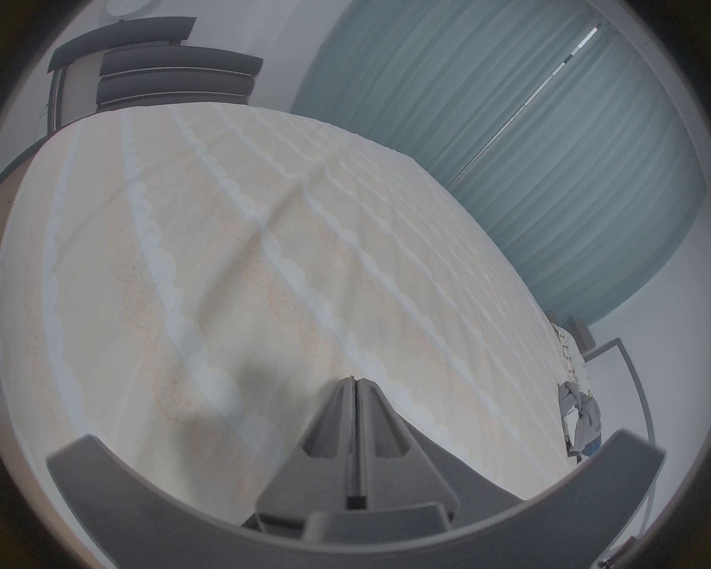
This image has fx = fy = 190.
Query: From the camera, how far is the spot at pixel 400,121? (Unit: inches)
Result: 45.9 in
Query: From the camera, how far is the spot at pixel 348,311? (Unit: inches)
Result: 5.5 in
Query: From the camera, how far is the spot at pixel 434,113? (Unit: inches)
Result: 40.2 in
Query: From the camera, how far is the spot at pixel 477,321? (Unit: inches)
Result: 9.7 in
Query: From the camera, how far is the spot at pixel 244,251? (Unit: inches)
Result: 4.5 in
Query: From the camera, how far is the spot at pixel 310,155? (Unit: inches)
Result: 10.6 in
